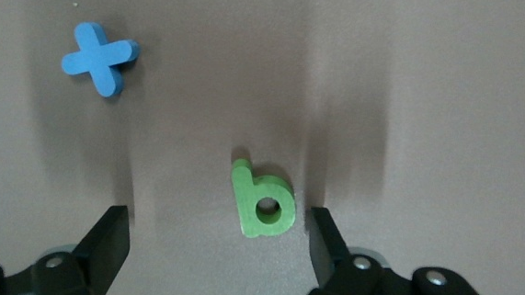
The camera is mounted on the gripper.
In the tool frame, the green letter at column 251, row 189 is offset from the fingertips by 0.015 meters right, 0.026 meters up and 0.017 meters back.
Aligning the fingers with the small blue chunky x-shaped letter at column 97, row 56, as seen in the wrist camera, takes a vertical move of 0.080 meters up.
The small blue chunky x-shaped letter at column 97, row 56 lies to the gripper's left.
